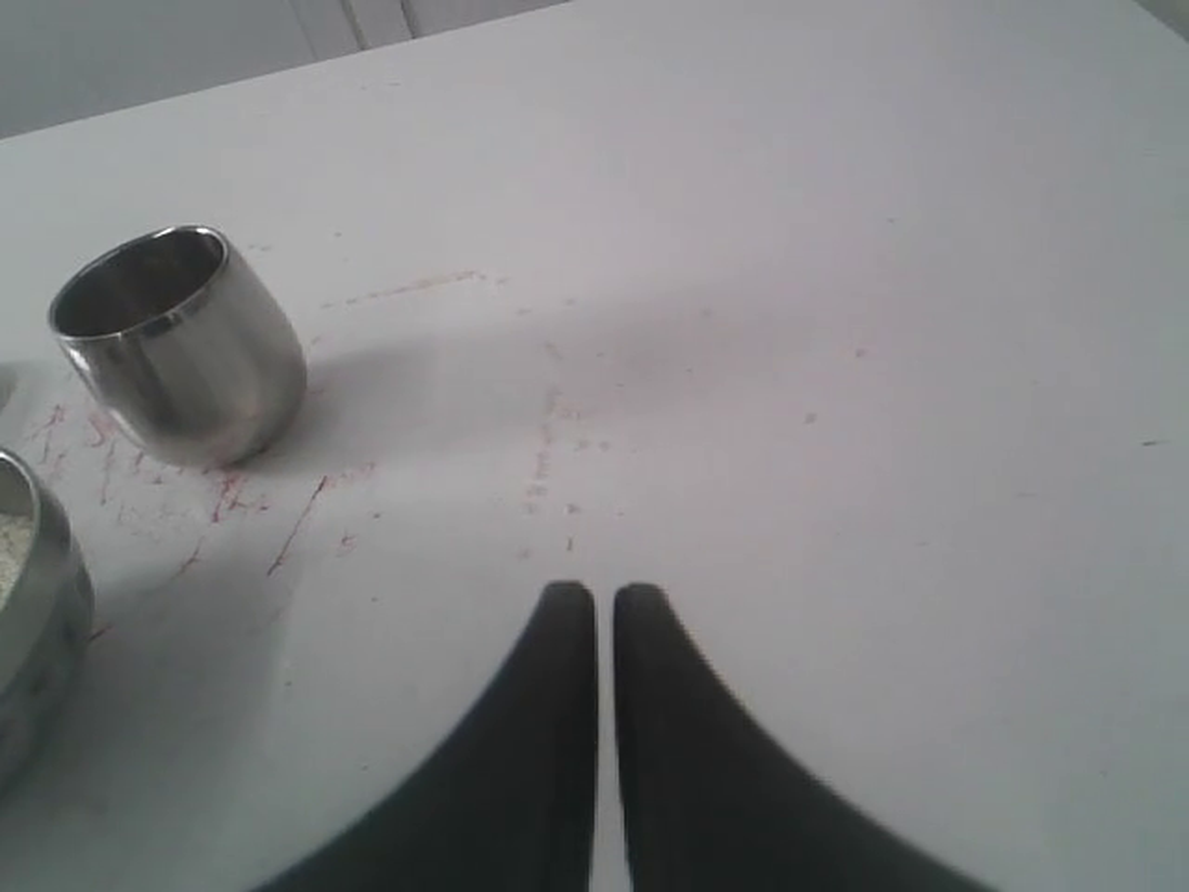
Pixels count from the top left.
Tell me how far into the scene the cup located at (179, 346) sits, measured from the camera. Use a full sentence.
The z-distance from the camera to the cup located at (179, 346) is 331 millimetres.

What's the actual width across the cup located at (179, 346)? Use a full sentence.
In reality, the cup located at (179, 346) is 74 millimetres wide.

